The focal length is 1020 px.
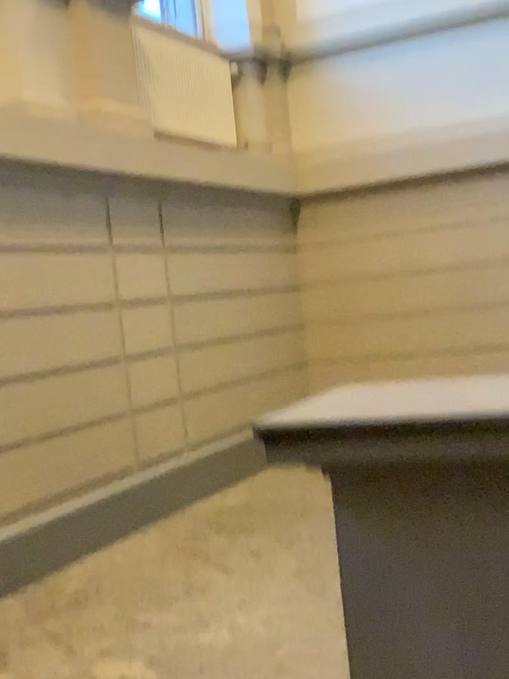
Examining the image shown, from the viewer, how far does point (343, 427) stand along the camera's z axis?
1589mm

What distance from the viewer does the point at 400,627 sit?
1.65 meters

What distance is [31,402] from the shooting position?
478 cm

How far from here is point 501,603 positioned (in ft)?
5.21

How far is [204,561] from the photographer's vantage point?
4.67m

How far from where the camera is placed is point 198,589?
13.7 ft

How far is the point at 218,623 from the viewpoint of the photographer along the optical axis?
3692mm

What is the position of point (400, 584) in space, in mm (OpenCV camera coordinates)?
(237, 398, 1642)

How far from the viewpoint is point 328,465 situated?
1615 millimetres

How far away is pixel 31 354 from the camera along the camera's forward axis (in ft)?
15.8
